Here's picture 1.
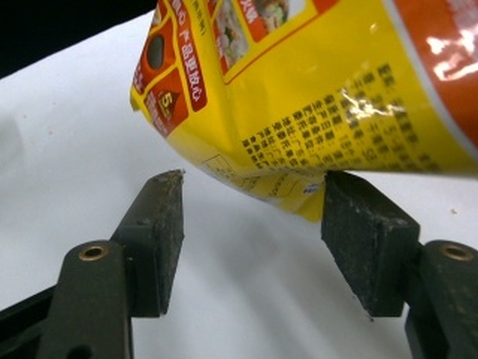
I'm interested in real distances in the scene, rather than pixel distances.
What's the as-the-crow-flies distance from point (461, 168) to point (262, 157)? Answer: 5.0 cm
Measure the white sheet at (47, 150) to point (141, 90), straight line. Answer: 16.5 cm
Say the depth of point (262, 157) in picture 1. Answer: 10.0 cm
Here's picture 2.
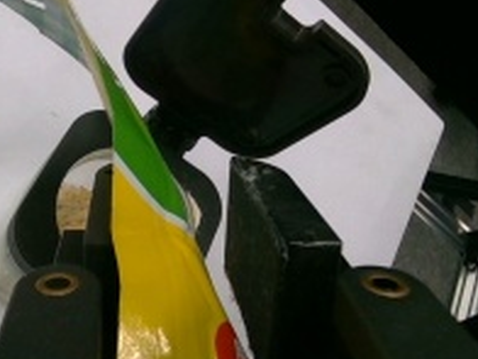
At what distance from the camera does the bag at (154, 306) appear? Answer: 8.0 cm
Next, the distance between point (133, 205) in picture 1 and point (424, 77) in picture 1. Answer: 7.3 cm
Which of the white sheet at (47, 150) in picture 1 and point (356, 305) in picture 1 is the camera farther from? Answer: the white sheet at (47, 150) in picture 1
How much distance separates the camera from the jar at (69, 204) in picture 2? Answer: 18.9 cm
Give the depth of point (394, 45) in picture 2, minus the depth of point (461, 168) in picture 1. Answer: 120.6 cm
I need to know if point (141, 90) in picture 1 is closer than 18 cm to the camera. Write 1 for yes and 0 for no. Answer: 1
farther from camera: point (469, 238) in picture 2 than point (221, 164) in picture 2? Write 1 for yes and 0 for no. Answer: 1
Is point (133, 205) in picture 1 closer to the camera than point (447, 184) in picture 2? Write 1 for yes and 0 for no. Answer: 1
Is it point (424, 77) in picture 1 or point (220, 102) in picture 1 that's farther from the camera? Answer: point (220, 102) in picture 1
